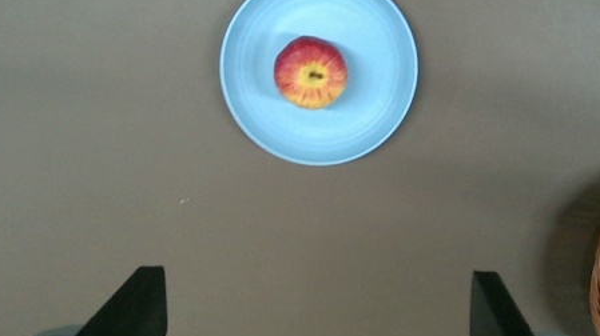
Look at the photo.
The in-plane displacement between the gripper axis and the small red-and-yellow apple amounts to 3 cm left and 7 cm up.
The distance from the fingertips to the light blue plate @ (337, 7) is 40 cm.
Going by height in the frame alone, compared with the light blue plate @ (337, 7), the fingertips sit lower.
